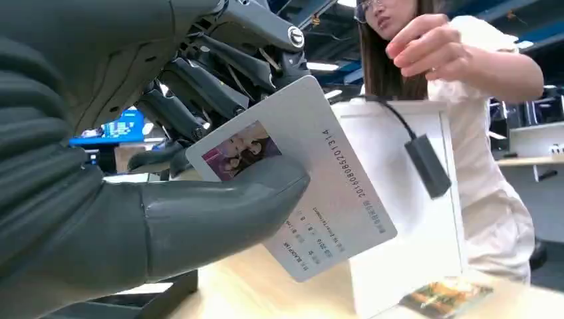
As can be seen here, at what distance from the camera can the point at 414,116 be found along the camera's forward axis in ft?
1.232

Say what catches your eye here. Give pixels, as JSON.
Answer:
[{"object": "card", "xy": [327, 181]}]
